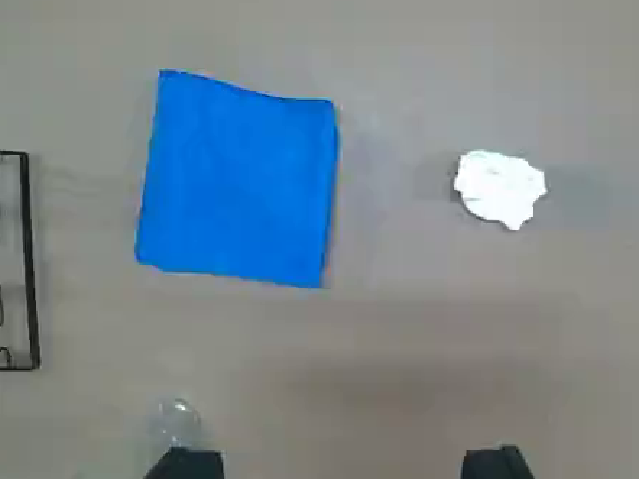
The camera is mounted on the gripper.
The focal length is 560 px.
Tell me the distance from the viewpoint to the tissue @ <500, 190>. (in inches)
21.6 inches
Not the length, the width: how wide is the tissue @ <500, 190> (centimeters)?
8.4 centimeters
